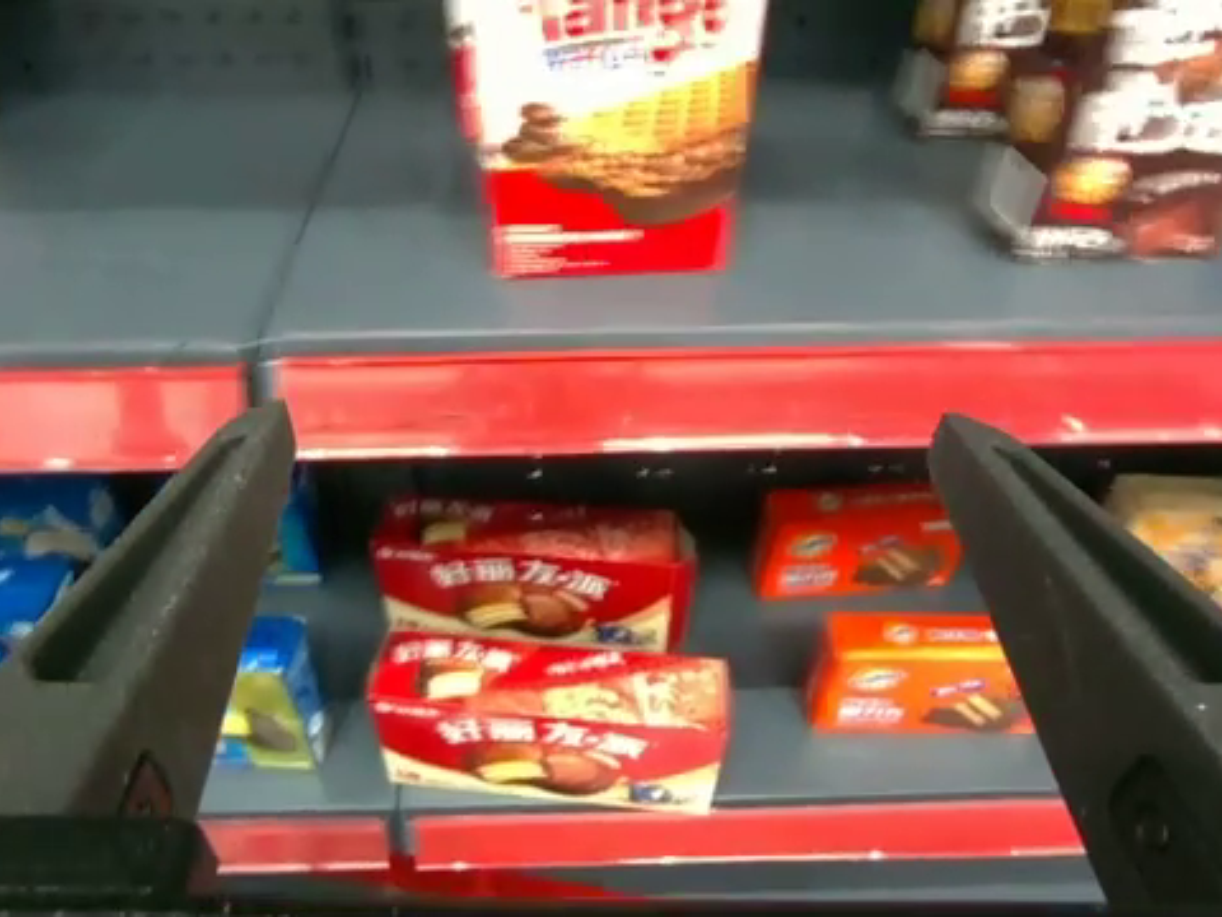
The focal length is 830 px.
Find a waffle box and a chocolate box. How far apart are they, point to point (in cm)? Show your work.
Waffle box: at (571, 724), depth ~ 52.1 cm
Chocolate box: at (566, 574), depth ~ 62.6 cm
Offset in the image plane ~ 8.1 cm
Depth offset = 62.6 - 52.1 = 10.5 cm
Distance = sqrt(offset in the image plane**2 + depth offset**2) = sqrt(8.1**2 + 10.5**2) = 13.3 cm
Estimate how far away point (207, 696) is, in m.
0.09
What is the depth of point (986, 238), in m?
0.37
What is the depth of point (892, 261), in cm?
35.9
